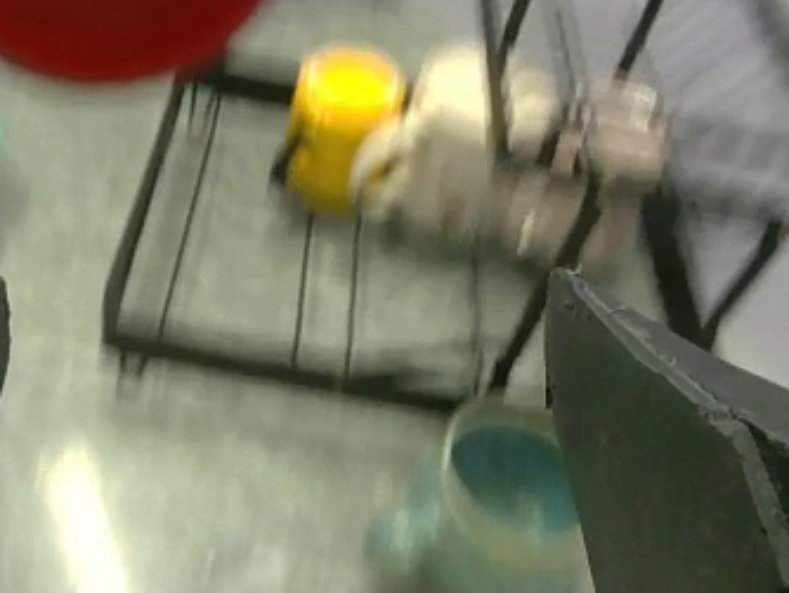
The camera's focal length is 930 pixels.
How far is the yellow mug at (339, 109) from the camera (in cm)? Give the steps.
True size ≈ 12.3 cm
Edges: (297, 191), (371, 51)
Apparent size = √((371 − 297)² + (191 − 51)²) = 158 px
Depth = focal length × true size ÷ apparent size = 930 × 12.3 ÷ 158 = 72.4 cm
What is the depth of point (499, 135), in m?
0.462
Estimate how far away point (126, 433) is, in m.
0.582
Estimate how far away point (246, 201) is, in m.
0.731
